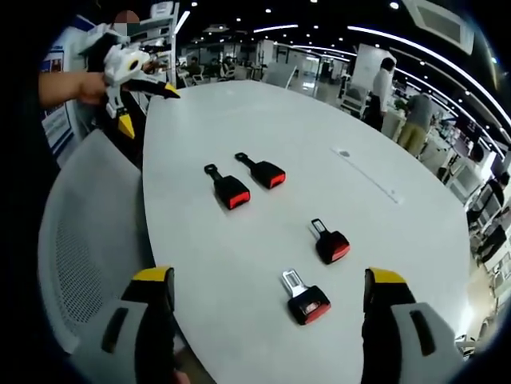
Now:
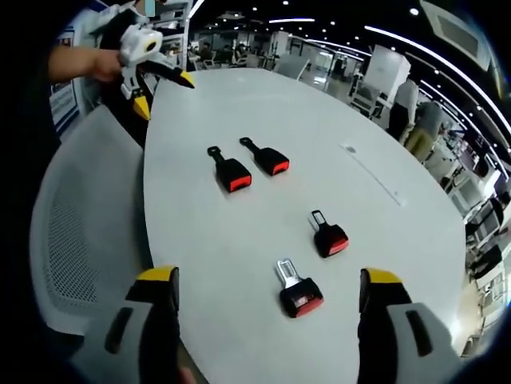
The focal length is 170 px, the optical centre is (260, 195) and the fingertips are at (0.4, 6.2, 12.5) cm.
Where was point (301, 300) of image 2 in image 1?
[309, 307]
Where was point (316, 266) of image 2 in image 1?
[320, 272]
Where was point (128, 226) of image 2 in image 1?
[133, 251]
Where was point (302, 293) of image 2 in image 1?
[309, 300]
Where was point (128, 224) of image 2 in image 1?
[132, 249]
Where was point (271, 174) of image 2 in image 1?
[269, 187]
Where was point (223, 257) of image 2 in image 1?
[229, 272]
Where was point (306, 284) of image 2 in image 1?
[313, 291]
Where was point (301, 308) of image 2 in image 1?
[310, 315]
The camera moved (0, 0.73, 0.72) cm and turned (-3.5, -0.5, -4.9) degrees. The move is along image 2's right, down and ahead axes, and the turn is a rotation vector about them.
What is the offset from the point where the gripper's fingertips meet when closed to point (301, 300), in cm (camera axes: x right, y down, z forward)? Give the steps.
Same point in image 1: (309, 307)
Lens distortion: too large to triangulate
Estimated depth ≈ 18.6 cm
Right of the camera ≈ 5.3 cm
Down from the camera ≈ 13.6 cm
Offset = (right, down, depth) − fingertips = (5.3, 13.6, 18.6) − (0.4, 6.2, 12.5) = (4.9, 7.4, 6.1) cm
Between the fingers? no
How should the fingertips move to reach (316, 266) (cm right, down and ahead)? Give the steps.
Same point in image 1: (320, 272)
Lens distortion: too large to triangulate
Estimated depth ≈ 24.4 cm
Right of the camera ≈ 8.9 cm
Down from the camera ≈ 11.2 cm
Offset = (right, down, depth) − fingertips = (8.9, 11.2, 24.4) − (0.4, 6.2, 12.5) = (8.5, 5.0, 11.9) cm
Between the fingers? no
